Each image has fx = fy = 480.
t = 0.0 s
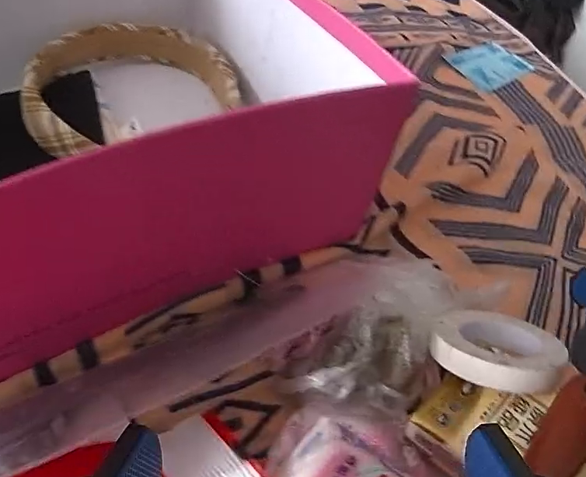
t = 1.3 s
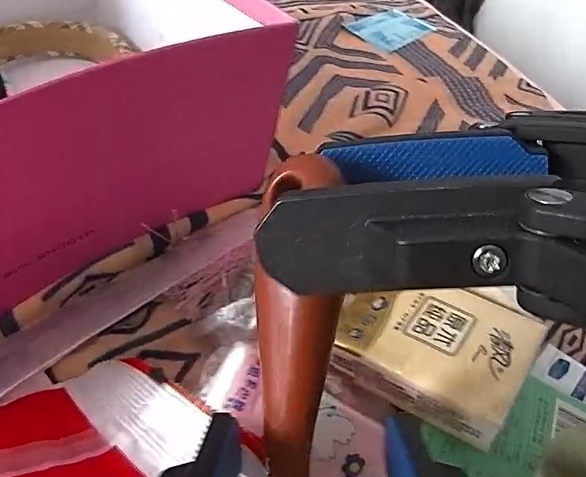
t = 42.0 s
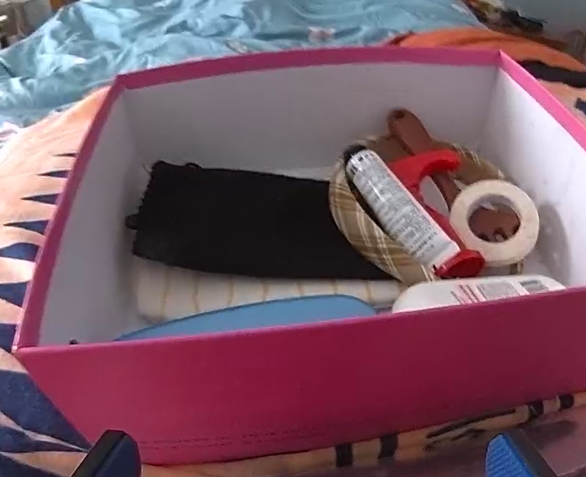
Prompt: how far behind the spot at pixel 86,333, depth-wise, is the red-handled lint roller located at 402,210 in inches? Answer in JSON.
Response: {"value_in": 2.8}

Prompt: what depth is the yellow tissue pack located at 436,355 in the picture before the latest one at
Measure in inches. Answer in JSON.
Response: {"value_in": 6.3}

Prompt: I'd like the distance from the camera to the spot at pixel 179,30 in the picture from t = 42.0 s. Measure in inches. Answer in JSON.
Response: {"value_in": 41.9}

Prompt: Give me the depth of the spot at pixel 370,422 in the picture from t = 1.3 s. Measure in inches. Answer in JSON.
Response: {"value_in": 5.5}

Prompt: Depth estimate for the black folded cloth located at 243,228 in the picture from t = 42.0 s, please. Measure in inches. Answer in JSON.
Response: {"value_in": 11.9}

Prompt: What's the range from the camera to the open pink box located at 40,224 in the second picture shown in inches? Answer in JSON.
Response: {"value_in": 6.6}

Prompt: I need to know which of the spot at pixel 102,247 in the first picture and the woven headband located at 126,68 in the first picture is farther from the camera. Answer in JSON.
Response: {"value": "woven headband located at 126,68 in the first picture"}

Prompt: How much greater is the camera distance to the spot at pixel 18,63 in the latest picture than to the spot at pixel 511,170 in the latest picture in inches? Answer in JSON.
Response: {"value_in": 33.8}

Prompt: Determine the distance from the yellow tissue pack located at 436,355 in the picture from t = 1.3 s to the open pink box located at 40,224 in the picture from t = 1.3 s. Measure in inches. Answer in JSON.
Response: {"value_in": 6.1}

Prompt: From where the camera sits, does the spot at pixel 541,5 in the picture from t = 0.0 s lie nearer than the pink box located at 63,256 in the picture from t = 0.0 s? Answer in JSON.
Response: {"value": false}

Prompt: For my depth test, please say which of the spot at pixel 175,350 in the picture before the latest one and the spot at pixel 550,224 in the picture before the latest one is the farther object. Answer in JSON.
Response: {"value": "spot at pixel 175,350 in the picture before the latest one"}

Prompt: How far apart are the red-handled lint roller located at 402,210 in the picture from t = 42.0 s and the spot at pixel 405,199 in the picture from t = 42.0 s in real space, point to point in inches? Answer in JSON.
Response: {"value_in": 0.3}

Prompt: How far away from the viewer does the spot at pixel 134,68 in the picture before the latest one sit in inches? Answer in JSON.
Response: {"value_in": 6.0}

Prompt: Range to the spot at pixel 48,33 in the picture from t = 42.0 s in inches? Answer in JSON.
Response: {"value_in": 52.1}

